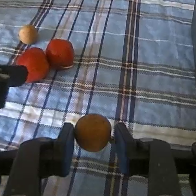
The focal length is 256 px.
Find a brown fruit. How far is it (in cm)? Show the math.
Location: (92, 137)
Edge pixels: (92, 113), (92, 152)
Size in the image = 152 − 113 = 39 px
Actual size ≈ 2.2 cm
Distance = focal length × actual size / size in the image = 256 × 2.2 / 39 = 14.4 cm
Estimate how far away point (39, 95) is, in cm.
24.3
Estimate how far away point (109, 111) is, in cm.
22.8
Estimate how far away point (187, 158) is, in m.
0.08
